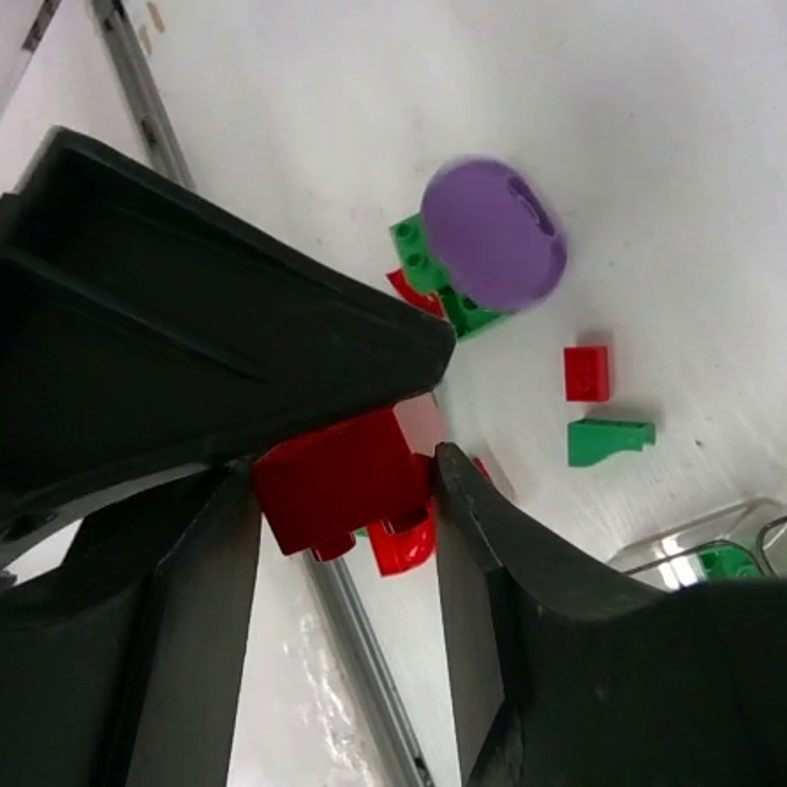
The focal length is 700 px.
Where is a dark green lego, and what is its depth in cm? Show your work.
Pixel: (594, 439)
Endpoints: (567, 442), (654, 442)
Apparent size = 654 - 567 = 87 px
True size ≈ 3.5 cm
Distance = focal length * true size / apparent size = 700 * 3.5 / 87 = 28.2 cm
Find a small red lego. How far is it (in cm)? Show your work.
Pixel: (587, 363)
Endpoints: (585, 348), (588, 402)
Apparent size = sqrt((588 - 585)^2 + (402 - 348)^2) = 54 px
True size ≈ 2.3 cm
Distance = focal length * true size / apparent size = 700 * 2.3 / 54 = 29.8 cm
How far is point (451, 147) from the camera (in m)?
0.34
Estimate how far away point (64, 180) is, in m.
0.12
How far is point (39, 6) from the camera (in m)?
0.59
